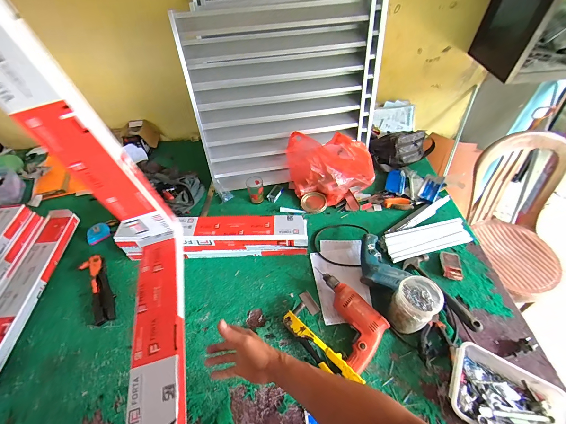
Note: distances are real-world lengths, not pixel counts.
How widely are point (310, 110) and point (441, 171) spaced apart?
3.052 feet

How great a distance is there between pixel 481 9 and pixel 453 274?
0.975m

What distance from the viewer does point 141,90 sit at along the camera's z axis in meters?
1.199

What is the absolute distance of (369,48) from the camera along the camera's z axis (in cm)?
86.5

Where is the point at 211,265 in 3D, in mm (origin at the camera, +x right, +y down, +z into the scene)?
(-241, 180, 903)

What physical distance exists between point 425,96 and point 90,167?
1.431m

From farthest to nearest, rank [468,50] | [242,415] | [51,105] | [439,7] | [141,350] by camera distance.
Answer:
[468,50], [439,7], [242,415], [141,350], [51,105]

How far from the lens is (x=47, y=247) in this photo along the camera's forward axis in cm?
89.0

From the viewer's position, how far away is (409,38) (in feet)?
3.520

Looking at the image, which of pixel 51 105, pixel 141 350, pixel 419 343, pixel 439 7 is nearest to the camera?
pixel 51 105

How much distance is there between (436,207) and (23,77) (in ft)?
4.264

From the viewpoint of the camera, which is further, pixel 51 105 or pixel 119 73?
pixel 119 73

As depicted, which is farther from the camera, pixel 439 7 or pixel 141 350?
pixel 439 7

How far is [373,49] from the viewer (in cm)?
88.5

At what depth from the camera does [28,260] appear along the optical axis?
2.775 ft

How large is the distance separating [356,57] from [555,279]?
4.215 feet

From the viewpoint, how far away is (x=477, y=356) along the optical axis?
2.236 feet

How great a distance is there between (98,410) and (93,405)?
0.058 feet

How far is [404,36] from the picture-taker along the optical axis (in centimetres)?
107.5

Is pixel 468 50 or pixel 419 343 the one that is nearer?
pixel 419 343

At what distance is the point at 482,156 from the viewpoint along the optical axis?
43.46 inches

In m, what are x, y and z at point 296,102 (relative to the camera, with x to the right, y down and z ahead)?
(0.050, -0.422, 1.035)

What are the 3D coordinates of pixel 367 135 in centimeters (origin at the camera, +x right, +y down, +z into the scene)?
(36.5, -33.2, 115.5)
